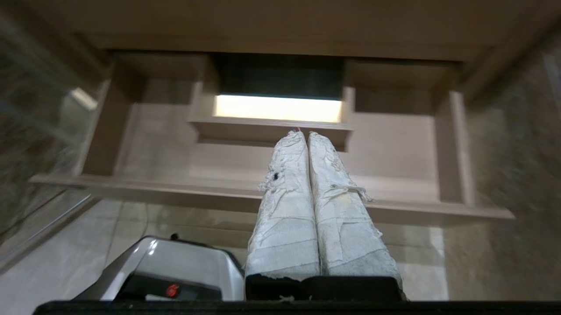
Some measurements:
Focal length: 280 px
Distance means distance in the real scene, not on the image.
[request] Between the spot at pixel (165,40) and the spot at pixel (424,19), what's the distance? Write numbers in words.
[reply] Five hundred eighty-seven millimetres
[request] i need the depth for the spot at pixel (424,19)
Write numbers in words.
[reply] Five hundred sixty-four millimetres
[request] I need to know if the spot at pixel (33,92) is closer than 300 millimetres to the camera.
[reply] No
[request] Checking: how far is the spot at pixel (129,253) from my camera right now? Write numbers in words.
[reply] Seven hundred fifty-five millimetres
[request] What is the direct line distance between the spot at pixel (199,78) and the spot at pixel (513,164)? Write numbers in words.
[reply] Eight hundred one millimetres
